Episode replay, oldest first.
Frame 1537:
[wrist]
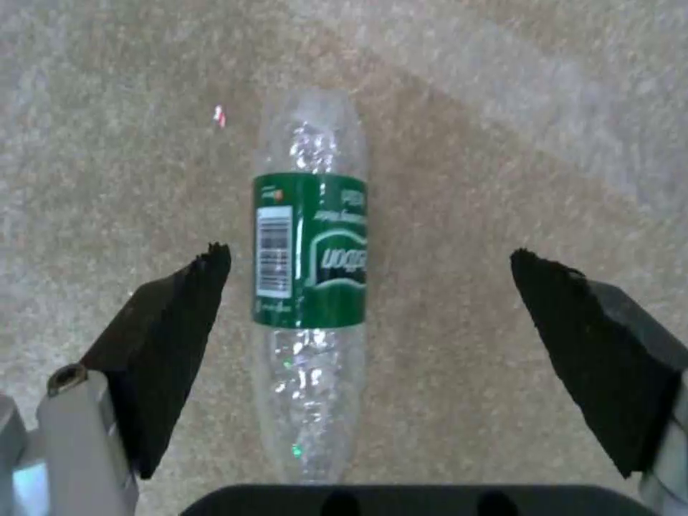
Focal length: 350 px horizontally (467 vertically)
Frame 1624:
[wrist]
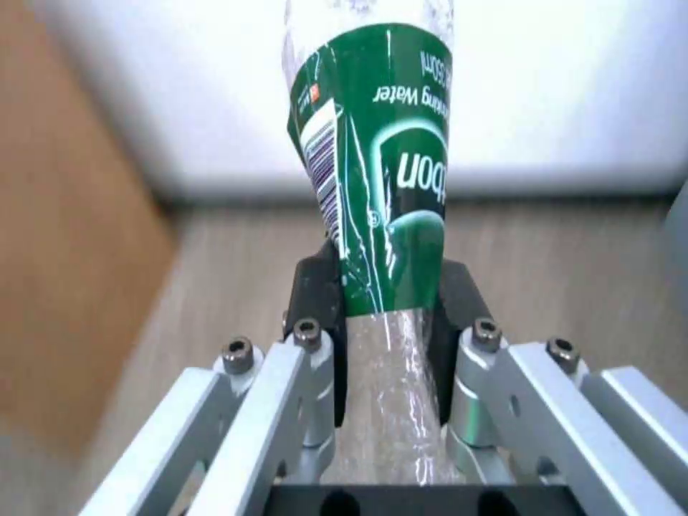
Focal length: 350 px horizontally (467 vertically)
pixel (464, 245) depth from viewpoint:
55 centimetres
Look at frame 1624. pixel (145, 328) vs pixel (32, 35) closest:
pixel (32, 35)
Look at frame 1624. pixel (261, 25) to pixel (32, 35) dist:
29 centimetres
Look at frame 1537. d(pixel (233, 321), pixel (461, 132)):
17 centimetres
